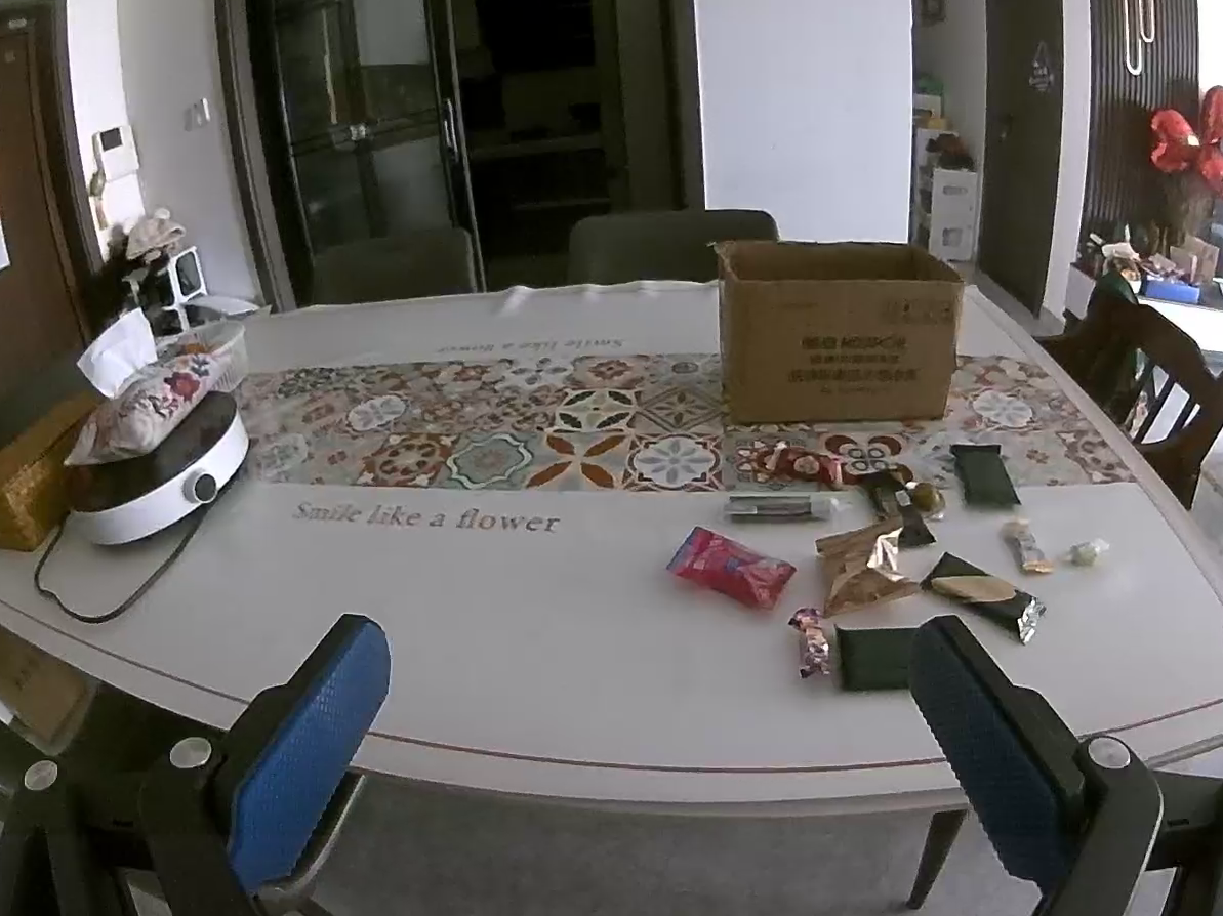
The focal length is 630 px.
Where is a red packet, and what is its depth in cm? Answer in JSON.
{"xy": [709, 560], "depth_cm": 43.3}
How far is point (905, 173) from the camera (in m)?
1.564
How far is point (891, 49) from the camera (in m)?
1.375
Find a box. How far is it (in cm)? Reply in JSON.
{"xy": [823, 330], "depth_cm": 56.0}
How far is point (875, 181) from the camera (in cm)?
158.5
